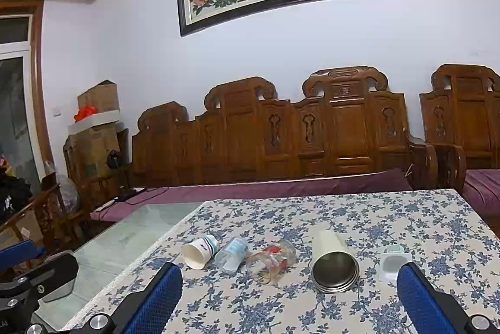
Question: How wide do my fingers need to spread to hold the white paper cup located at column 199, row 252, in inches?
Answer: ~2.7 in.

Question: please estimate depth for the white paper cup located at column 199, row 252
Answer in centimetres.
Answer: ~59.8 cm.

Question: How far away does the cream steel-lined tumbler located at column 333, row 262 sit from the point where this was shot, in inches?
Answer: ~19.7 in.

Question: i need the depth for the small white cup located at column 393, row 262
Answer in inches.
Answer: ~20.2 in.

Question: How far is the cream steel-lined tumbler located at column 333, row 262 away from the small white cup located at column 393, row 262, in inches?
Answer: ~5.3 in.

